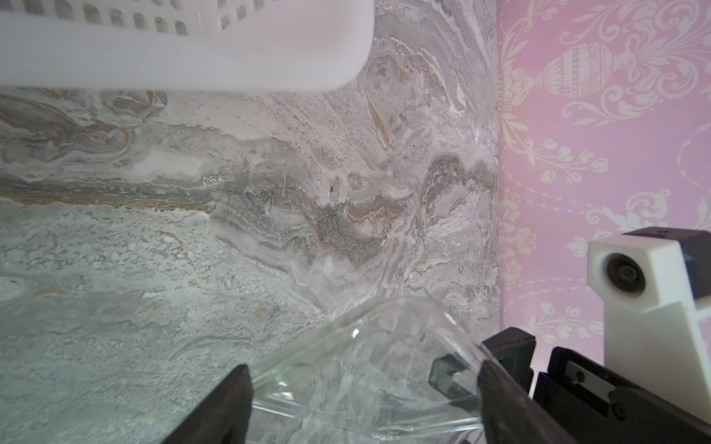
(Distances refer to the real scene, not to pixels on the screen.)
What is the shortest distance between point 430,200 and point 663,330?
0.241 meters

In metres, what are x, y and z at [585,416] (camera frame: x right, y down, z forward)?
(0.136, 0.107, 0.170)

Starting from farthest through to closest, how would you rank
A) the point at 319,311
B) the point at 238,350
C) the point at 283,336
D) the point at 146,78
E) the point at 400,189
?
the point at 400,189 → the point at 319,311 → the point at 283,336 → the point at 238,350 → the point at 146,78

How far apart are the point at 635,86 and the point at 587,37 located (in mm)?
106

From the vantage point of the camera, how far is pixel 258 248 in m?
0.210

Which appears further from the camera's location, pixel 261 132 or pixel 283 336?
pixel 283 336

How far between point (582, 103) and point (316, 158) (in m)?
0.497

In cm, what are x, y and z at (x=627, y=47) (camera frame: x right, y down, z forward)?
(42.0, -25.3, 42.4)

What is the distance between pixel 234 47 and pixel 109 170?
0.359 feet

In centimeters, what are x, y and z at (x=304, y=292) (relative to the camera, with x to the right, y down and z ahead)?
(-4.1, 5.2, 23.8)

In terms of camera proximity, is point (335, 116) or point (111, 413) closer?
point (111, 413)

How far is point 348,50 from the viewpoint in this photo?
5.04 inches

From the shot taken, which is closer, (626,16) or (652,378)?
(652,378)

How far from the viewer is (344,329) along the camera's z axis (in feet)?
0.887

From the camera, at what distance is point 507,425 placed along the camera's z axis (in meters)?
0.077

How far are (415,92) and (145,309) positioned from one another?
1.014 feet

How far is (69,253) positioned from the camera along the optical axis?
144 mm

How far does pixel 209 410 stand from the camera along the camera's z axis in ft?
0.252

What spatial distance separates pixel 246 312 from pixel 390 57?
26.3 cm

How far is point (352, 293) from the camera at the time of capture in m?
0.275

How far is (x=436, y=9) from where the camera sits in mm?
354

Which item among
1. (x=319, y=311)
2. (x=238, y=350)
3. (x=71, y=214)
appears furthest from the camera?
(x=319, y=311)

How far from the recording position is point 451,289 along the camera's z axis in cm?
40.9
